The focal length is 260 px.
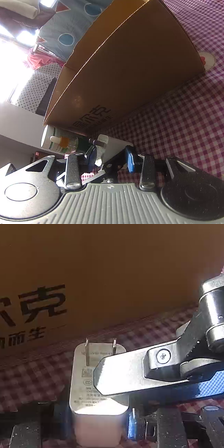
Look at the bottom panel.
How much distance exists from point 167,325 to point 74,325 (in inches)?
3.00

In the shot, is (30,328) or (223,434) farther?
(30,328)

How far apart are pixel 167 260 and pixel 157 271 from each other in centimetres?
1.1

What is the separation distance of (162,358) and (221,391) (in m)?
0.053

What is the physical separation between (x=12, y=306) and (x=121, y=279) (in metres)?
0.071

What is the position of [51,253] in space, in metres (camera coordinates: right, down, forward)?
(-0.032, -0.045, 0.133)

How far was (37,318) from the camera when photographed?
0.162 meters

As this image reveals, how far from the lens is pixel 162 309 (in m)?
0.211

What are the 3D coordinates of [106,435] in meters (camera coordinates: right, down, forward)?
(-0.002, 0.046, 0.115)

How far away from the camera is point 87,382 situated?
115 millimetres

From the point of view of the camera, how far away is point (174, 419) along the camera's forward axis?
0.290 feet

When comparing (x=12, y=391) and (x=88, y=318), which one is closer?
(x=12, y=391)

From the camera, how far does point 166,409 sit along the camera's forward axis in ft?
0.315

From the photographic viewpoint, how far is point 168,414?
9.2cm

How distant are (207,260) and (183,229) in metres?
0.046

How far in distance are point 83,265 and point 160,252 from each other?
5.4 centimetres

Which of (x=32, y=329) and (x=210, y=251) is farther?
(x=210, y=251)

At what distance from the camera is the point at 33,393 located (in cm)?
15.6

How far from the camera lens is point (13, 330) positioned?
0.160 metres

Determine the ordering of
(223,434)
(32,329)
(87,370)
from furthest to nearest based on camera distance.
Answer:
(32,329)
(87,370)
(223,434)

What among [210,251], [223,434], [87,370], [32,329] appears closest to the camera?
[223,434]

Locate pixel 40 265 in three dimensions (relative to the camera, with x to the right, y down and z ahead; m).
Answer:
(-0.039, -0.039, 0.136)

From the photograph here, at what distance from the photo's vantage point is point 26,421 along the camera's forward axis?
8.7 centimetres
